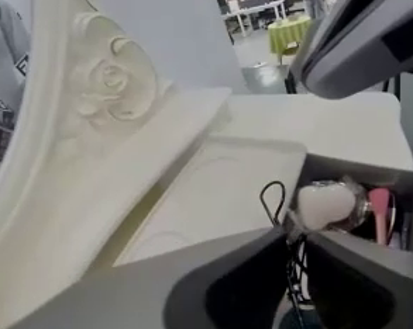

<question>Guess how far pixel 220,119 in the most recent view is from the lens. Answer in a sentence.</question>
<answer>Pixel 220,119 in the most recent view has a depth from the camera of 0.349 meters.</answer>
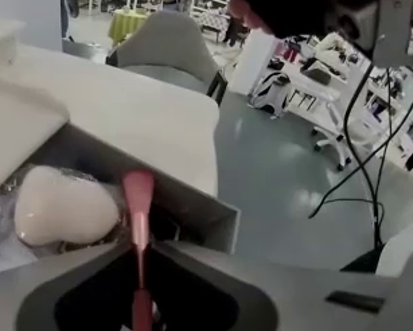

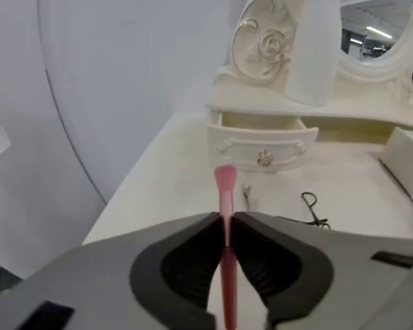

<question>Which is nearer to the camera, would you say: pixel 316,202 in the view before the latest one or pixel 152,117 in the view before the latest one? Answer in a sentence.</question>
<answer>Comparing how far pixel 316,202 in the view before the latest one and pixel 152,117 in the view before the latest one are from the camera, the nearer is pixel 152,117 in the view before the latest one.</answer>
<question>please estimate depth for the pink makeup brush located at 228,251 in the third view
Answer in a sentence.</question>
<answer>From where the picture was taken, the pink makeup brush located at 228,251 in the third view is about 0.113 meters away.</answer>
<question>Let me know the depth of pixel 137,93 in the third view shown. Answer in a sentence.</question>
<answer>Pixel 137,93 in the third view shown has a depth from the camera of 0.416 meters.</answer>
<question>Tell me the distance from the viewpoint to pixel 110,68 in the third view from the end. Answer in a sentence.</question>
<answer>Along the camera's viewing axis, pixel 110,68 in the third view from the end is 0.313 meters out.</answer>
